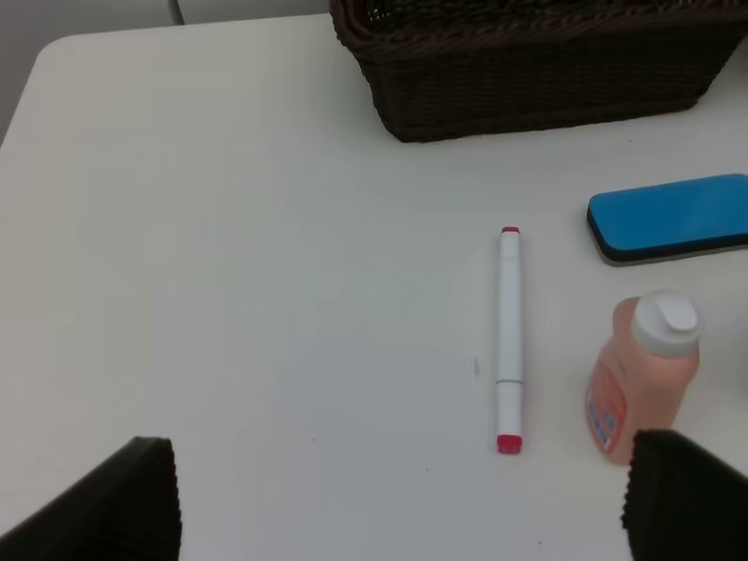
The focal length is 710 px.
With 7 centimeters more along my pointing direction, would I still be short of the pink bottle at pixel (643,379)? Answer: yes
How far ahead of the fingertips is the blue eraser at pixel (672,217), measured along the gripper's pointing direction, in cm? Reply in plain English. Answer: The fingertips would draw even with the blue eraser at pixel (672,217) after a forward move of 33.2 centimeters.
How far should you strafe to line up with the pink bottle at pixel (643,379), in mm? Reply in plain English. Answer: With respect to the gripper tips, the lateral displacement of the pink bottle at pixel (643,379) is 111 millimeters right.
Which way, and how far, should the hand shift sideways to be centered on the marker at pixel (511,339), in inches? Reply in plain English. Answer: The side offset from the fingertips to the marker at pixel (511,339) works out to 2.9 inches right.
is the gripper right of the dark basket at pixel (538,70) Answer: no
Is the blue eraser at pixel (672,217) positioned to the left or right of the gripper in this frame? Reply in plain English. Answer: The blue eraser at pixel (672,217) lies to the gripper's right.
